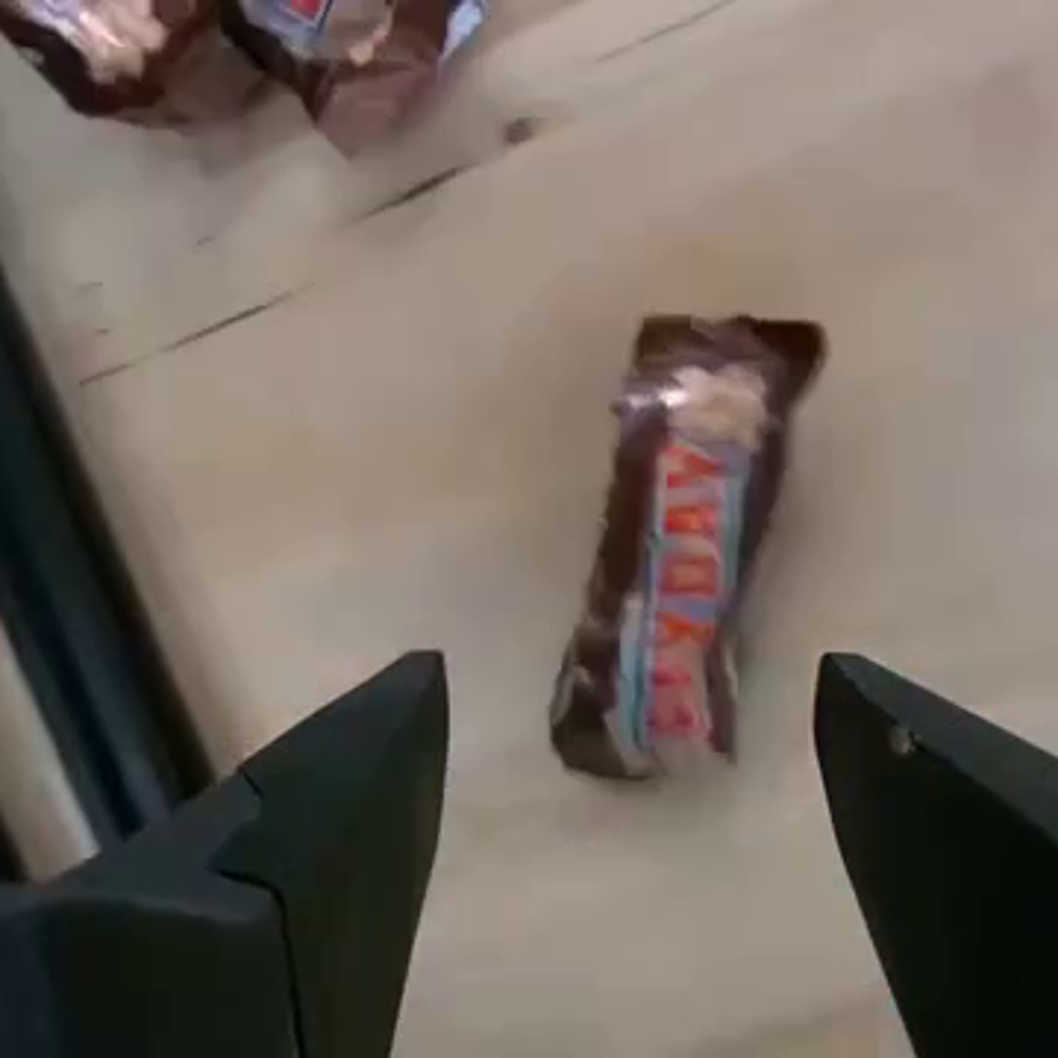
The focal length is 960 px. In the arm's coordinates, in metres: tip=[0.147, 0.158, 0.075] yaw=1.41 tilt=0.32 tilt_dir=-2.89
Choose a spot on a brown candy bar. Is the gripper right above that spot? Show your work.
Brown candy bar: pixel (677, 548)
Spot straight below the gripper: (660, 626)
Offset right in the picture ≈ 0.003 m
Offset up in the picture ≈ 0.014 m
Picture right, in the arm's axes = (cos(yaw), sin(yaw)) = (cos(1.41), sin(1.41)) = (0.160, 0.987)
Picture up, in the arm's axes = (-sin(yaw), cos(yaw)) = (-0.987, 0.160)
Move = offset right × picture right + offset up × picture up = 0.003 × (0.160, 0.987) + 0.014 × (-0.987, 0.160) = (-0.013, 0.005) m
Target = tip + move = (0.147, 0.158) + (-0.013, 0.005) = (0.134, 0.163) m
Distance to move = √((-0.013)² + 0.005²) = 0.014 m
Lined up (within 0.02 m)? 0.014 < 0.02, so yes
